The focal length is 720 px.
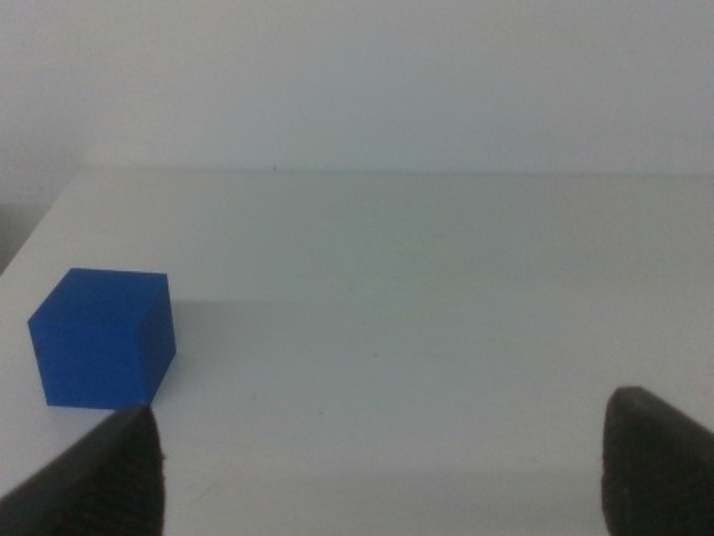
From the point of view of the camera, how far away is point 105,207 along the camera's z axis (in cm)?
57.5

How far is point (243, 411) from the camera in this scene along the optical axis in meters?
0.368

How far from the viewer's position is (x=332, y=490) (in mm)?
321

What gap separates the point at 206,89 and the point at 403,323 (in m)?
0.290

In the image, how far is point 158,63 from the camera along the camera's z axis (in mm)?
594

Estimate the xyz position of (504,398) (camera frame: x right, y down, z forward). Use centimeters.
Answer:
(7.6, 6.8, 37.4)

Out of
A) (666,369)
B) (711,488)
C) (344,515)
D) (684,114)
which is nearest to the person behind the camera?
(711,488)

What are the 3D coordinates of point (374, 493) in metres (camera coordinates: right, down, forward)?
(0.008, 0.099, 0.319)

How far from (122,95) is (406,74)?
235 millimetres

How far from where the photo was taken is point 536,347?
1.358 feet

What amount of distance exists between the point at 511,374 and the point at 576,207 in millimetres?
234

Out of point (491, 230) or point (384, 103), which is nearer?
point (491, 230)

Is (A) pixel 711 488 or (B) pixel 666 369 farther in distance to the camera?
(B) pixel 666 369

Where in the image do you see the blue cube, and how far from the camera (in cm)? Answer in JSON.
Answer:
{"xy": [101, 339], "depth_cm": 34.7}

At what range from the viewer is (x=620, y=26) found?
0.571 meters

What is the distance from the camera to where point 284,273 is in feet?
1.600

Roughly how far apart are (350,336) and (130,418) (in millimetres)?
319

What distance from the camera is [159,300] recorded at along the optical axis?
37.2 cm
